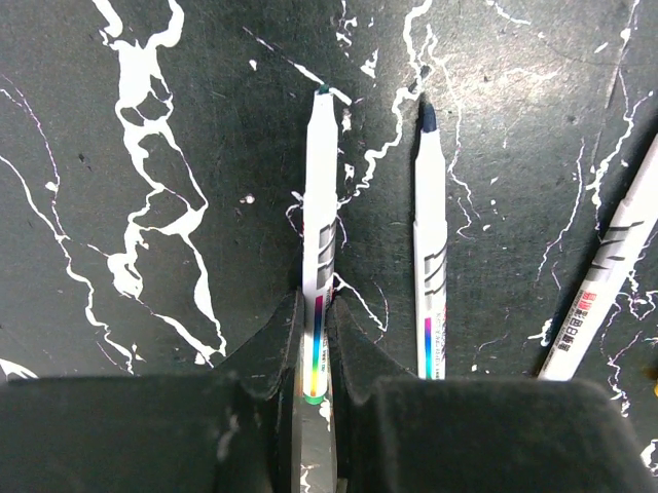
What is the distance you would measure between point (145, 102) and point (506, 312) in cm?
14.0

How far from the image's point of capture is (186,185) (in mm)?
122

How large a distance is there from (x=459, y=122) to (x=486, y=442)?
0.315ft

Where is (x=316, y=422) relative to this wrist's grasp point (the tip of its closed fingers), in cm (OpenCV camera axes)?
(-0.1, 6.5, 4.6)

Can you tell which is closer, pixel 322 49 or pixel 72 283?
pixel 322 49

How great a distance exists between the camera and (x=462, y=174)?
11.8cm

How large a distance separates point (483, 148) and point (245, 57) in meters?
0.069

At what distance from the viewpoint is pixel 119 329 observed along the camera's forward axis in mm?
161

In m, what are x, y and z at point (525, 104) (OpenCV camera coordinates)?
(0.054, -0.038, 0.106)

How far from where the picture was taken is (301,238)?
0.436 ft

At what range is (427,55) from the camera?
0.326ft

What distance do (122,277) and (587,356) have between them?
18.6cm

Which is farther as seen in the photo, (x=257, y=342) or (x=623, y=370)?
(x=623, y=370)

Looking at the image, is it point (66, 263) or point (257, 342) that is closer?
point (257, 342)

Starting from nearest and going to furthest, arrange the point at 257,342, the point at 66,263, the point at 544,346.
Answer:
the point at 257,342 → the point at 66,263 → the point at 544,346

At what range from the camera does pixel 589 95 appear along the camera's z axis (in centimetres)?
10.4

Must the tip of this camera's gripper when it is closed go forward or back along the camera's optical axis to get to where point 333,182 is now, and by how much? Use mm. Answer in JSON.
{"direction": "back", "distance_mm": 31}

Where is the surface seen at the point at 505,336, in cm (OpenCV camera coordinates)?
(7.3, 3.5, 15.9)

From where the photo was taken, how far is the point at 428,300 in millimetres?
135

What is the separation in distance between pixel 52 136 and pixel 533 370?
0.195 m

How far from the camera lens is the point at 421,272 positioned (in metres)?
0.129

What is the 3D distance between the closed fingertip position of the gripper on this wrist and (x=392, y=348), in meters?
0.040

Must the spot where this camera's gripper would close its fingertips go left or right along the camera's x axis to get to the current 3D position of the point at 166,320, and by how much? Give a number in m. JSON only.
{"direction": "left", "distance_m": 0.059}

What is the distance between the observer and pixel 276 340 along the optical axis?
0.097 meters

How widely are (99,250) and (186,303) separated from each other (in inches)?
1.39

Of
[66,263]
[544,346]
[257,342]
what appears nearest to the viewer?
[257,342]

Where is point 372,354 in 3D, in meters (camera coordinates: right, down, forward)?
(0.011, 0.023, 0.088)
